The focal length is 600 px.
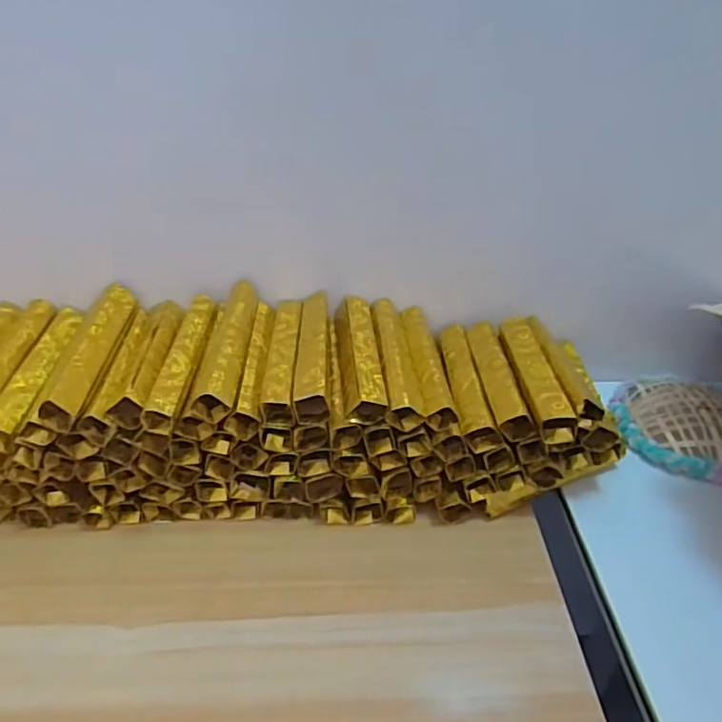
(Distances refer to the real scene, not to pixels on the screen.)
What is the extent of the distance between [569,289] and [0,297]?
0.72 metres

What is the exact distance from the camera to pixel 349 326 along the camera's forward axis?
1.501 ft

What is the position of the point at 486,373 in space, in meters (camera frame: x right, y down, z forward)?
(0.094, 0.010, 0.449)

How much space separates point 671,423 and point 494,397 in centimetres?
16.4

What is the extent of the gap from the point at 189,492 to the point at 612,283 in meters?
0.64

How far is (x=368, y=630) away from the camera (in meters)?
0.37

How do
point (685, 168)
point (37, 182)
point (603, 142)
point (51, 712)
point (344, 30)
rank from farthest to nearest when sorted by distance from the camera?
point (344, 30)
point (603, 142)
point (685, 168)
point (37, 182)
point (51, 712)

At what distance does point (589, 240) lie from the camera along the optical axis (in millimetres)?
838

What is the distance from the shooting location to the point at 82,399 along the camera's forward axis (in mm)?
379

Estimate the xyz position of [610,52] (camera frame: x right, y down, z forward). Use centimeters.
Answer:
(31.7, -39.2, 75.8)

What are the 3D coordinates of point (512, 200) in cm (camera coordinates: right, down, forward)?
(23.7, -25.0, 92.8)

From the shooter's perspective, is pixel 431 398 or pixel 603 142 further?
pixel 603 142

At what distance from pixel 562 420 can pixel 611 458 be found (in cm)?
7.7

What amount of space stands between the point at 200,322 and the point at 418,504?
0.21 m

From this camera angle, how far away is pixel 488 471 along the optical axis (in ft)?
1.40

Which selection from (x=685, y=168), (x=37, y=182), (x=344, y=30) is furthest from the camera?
(x=344, y=30)

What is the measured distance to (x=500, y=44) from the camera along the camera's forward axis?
85.5cm

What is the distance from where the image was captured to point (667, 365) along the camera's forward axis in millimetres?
758

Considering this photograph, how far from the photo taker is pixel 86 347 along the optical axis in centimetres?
40.4

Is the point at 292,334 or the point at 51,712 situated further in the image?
the point at 292,334

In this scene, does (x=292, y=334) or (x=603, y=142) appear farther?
(x=603, y=142)

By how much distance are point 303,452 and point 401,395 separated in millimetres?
79

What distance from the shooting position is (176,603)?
0.39 meters
